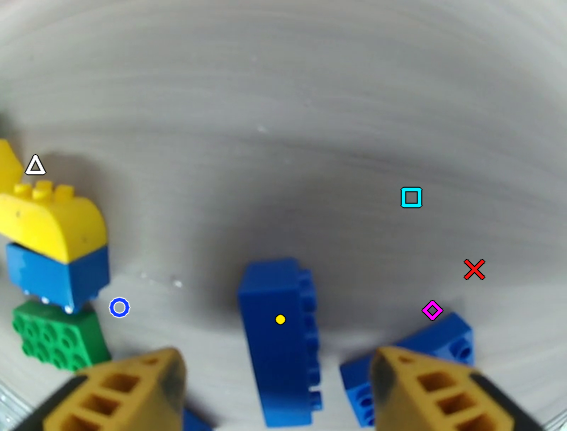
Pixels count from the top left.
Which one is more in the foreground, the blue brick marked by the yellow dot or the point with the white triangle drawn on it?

blue brick marked by the yellow dot

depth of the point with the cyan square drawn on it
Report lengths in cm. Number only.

11.2

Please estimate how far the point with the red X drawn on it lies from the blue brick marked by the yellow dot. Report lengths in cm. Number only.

9.8

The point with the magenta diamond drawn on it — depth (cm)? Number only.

12.0

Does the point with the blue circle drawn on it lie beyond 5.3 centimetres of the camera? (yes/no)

Yes

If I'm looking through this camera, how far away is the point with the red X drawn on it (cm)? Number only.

11.6

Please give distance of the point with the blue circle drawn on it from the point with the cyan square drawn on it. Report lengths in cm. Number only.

14.1

